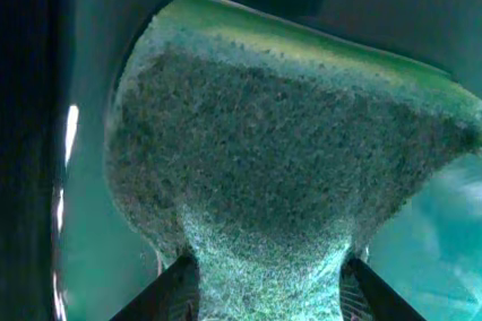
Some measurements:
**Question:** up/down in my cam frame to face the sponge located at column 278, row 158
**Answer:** Up.

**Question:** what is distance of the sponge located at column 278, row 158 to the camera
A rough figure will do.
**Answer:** 7cm.

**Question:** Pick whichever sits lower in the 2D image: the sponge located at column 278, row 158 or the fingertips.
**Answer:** The fingertips.

